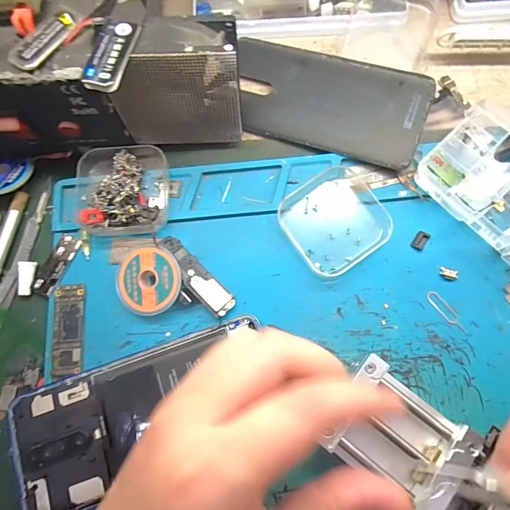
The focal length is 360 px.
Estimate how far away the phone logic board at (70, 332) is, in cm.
23.7
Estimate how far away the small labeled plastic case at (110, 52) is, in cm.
18.8
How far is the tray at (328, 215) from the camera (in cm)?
25.1
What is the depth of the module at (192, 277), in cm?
24.3
